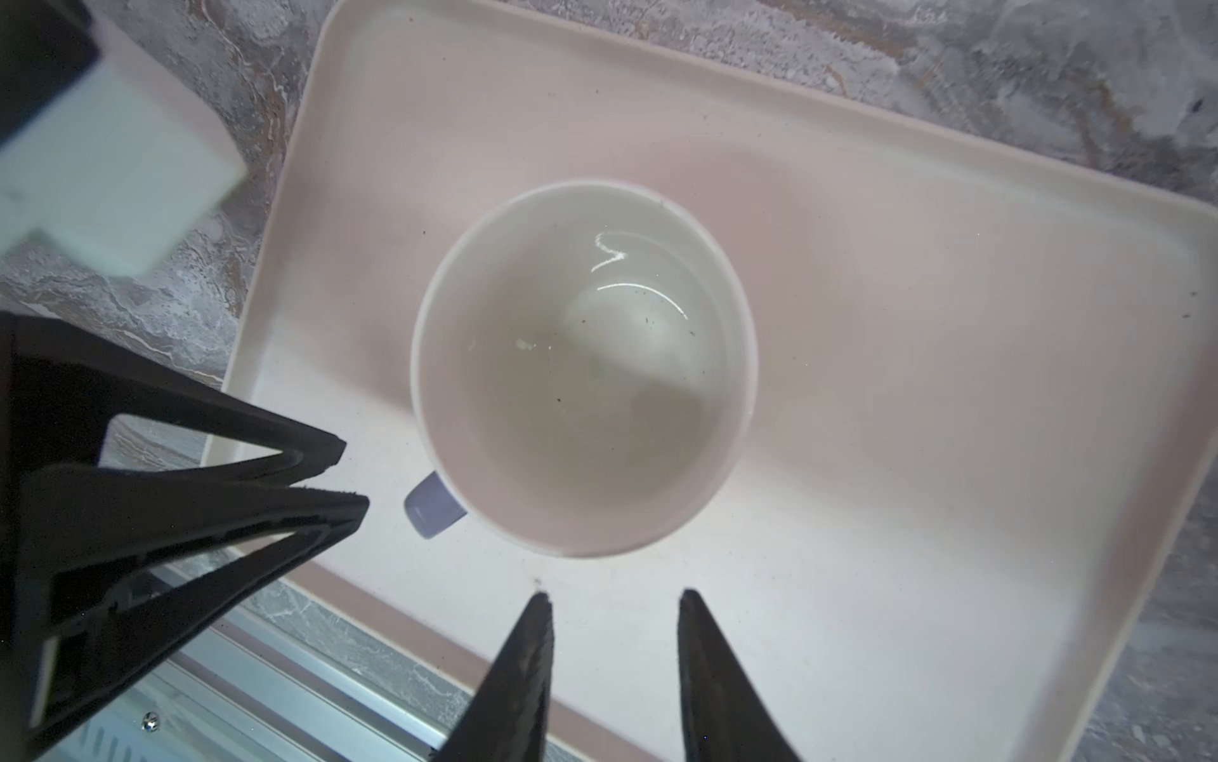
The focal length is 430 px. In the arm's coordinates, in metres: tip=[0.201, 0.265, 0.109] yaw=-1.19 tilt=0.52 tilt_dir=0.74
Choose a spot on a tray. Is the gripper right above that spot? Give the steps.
Tray: at (923, 551)
Going straight down, the gripper lands at: (650, 498)
Offset right in the picture ≈ 0.108 m
Offset up in the picture ≈ -0.015 m
Picture right, in the arm's axes = (cos(yaw), sin(yaw)) = (cos(-1.19), sin(-1.19)) = (0.372, -0.928)
Picture up, in the arm's axes = (-sin(yaw), cos(yaw)) = (0.928, 0.372)
Move = offset right × picture right + offset up × picture up = 0.108 × (0.372, -0.928) + (-0.015) × (0.928, 0.372) = (0.026, -0.106) m
Target = tip + move = (0.201, 0.265) + (0.026, -0.106) = (0.227, 0.159) m
Length of the move = √(0.026² + (-0.106)²) = 0.109 m
Lined up (within 0.02 m)? 0.109 ≥ 0.02, so no
